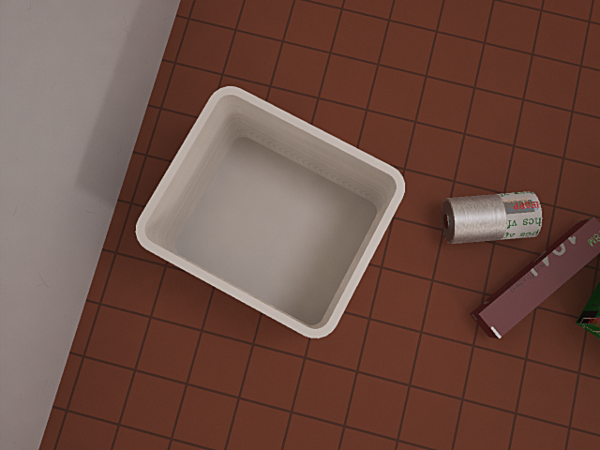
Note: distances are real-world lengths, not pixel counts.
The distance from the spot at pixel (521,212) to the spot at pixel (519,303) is 0.063 m.
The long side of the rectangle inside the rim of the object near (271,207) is 0.120 m.
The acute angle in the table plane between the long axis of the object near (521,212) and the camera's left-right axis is 5°.
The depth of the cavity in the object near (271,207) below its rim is 0.082 m.
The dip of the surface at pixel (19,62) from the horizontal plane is 90°.
